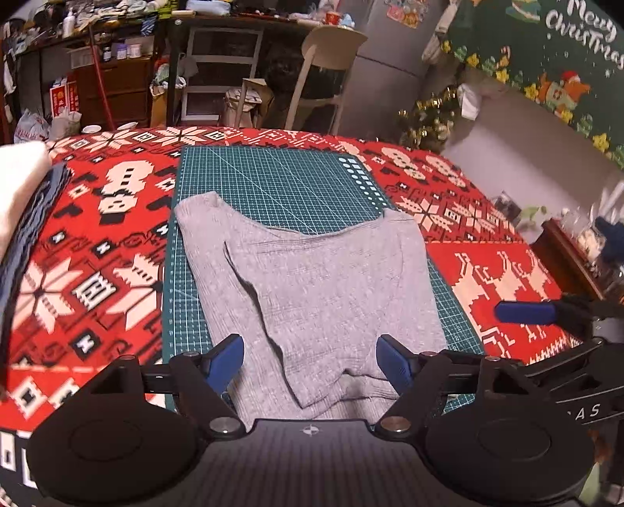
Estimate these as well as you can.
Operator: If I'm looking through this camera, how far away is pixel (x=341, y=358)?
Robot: 7.8 inches
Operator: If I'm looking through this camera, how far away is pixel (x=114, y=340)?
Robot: 7.2 inches
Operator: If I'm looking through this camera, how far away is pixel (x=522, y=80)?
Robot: 30.2 inches
